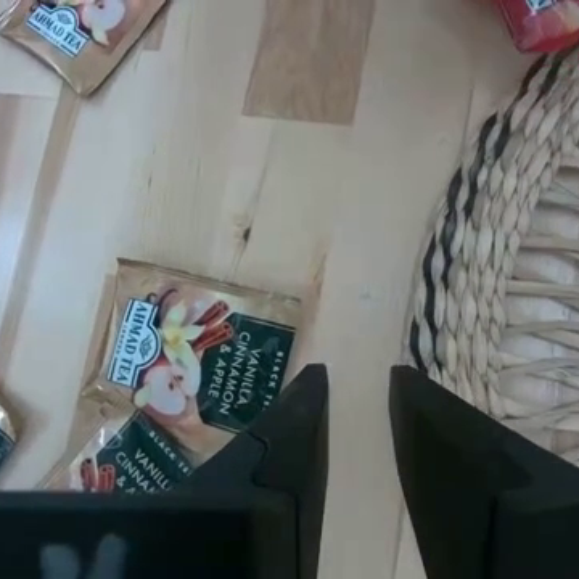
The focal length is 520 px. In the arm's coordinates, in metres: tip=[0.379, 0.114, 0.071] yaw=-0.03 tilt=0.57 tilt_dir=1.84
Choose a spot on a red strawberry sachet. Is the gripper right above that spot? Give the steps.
Red strawberry sachet: at (552, 24)
Where the gripper would land: (378, 384)
Gap right in the picture ≈ 0.064 m
Gap up in the picture ≈ 0.126 m
Picture right, in the arm's axes = (cos(yaw), sin(yaw)) = (cos(-0.03), sin(-0.03)) = (1.000, -0.030)
Picture up, in the arm's axes = (-sin(yaw), cos(yaw)) = (0.030, 1.000)
Move = gap right × picture right + gap up × picture up = 0.064 × (1.000, -0.030) + 0.126 × (0.030, 1.000) = (0.068, 0.124) m
Goal = tip + move = (0.379, 0.114) + (0.068, 0.124) = (0.447, 0.238) m
Length of the move = √(0.068² + 0.124²) = 0.141 m
Lined up (within 0.02 m)? 0.141 ≥ 0.02, so no
